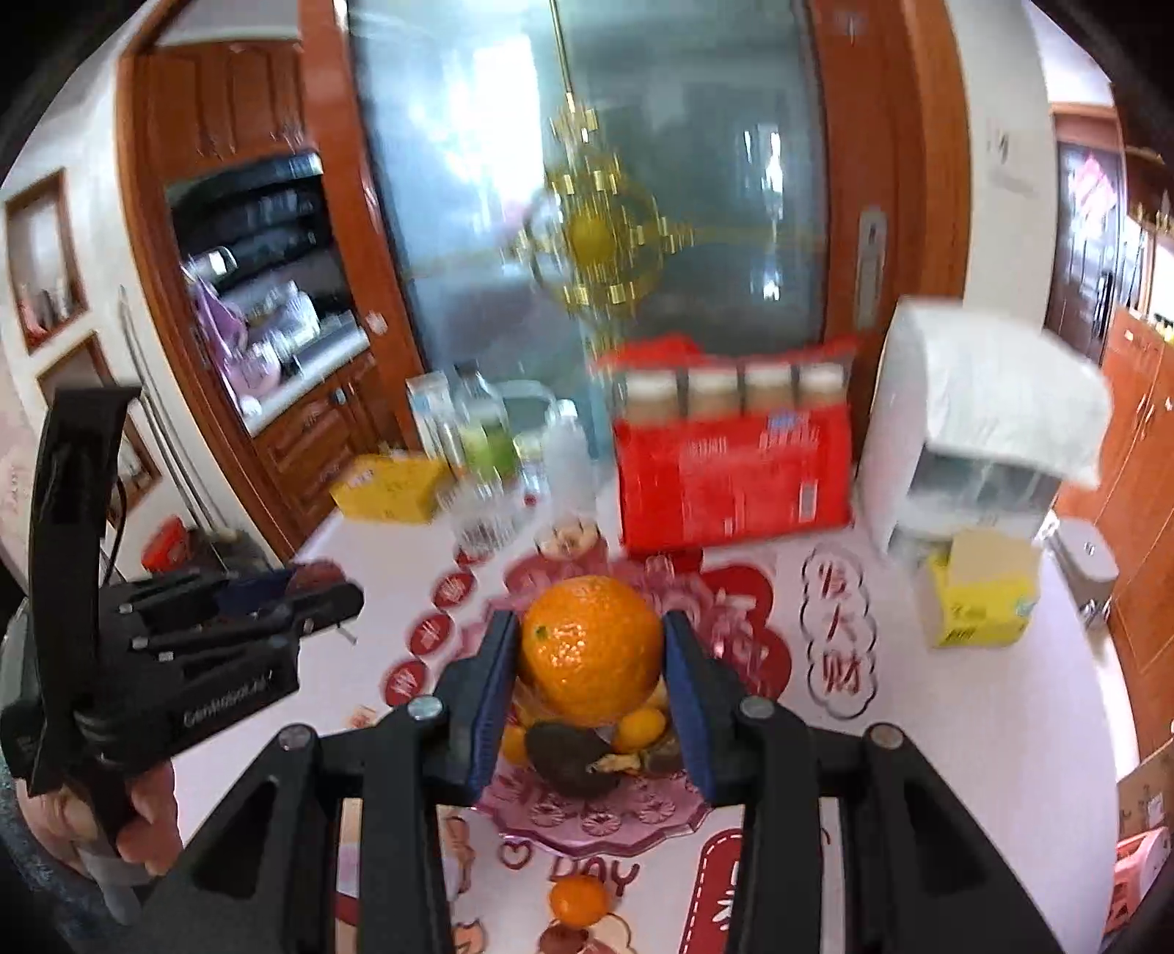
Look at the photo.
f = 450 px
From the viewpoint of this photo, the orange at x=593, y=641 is 10.2 cm away.
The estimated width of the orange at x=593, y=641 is 3.6 cm.
